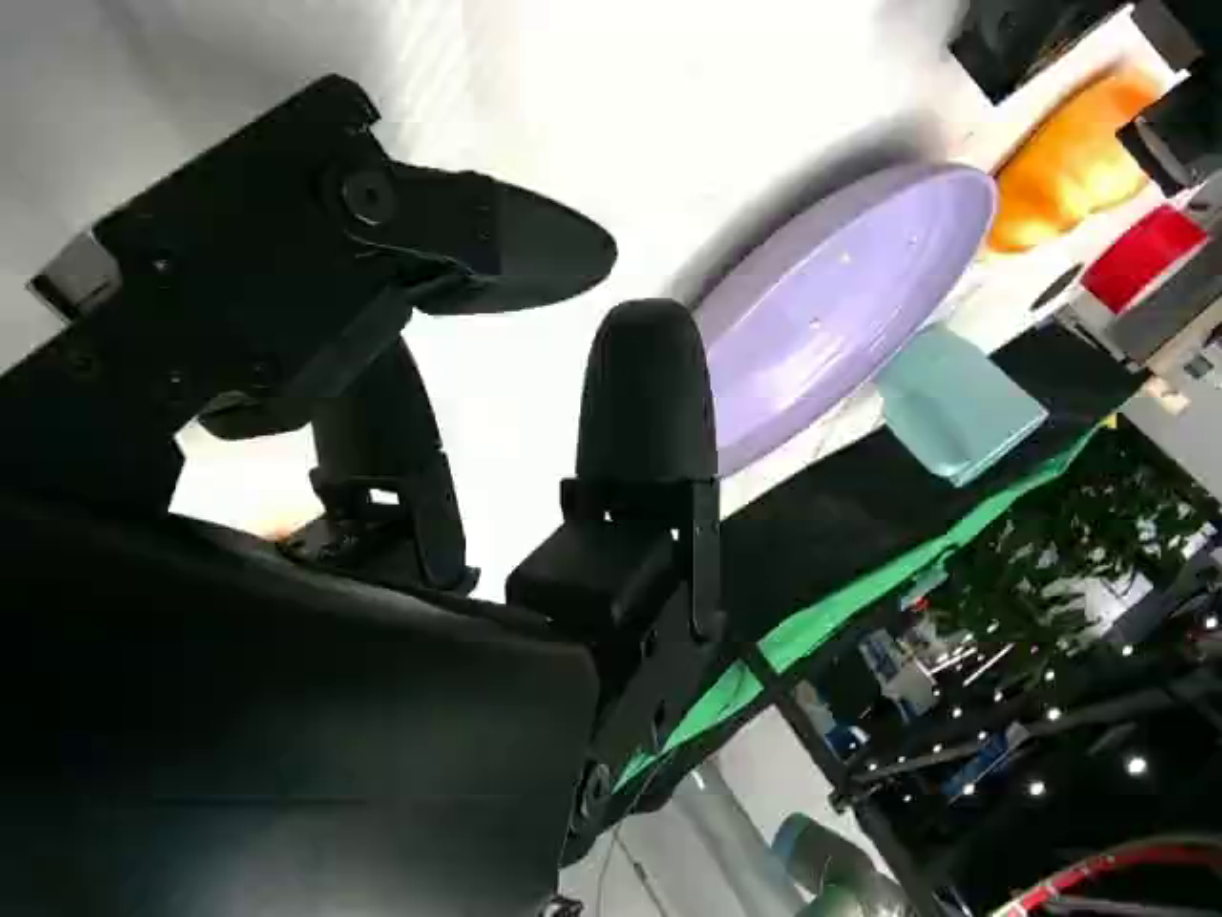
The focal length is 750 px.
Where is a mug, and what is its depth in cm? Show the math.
Location: (955, 402)
Edges: (908, 450), (993, 365)
Size in the image = √((993 − 908)² + (450 − 365)²) = 120 px
Physical size ≈ 8.2 cm
Distance from the camera = focal length × physical size ÷ size in the image = 750 × 8.2 ÷ 120 = 51.2 cm
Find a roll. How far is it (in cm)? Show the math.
Location: (1070, 163)
Edges: (1039, 123), (1105, 209)
Size in the image = √((1105 − 1039)² + (209 − 123)²) = 108 px
Physical size ≈ 5.3 cm
Distance from the camera = focal length × physical size ÷ size in the image = 750 × 5.3 ÷ 108 = 36.8 cm
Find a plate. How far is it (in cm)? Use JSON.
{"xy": [841, 306], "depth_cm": 37.0}
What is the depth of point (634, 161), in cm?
19.9
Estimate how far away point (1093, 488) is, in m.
4.026
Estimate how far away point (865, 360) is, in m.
0.414
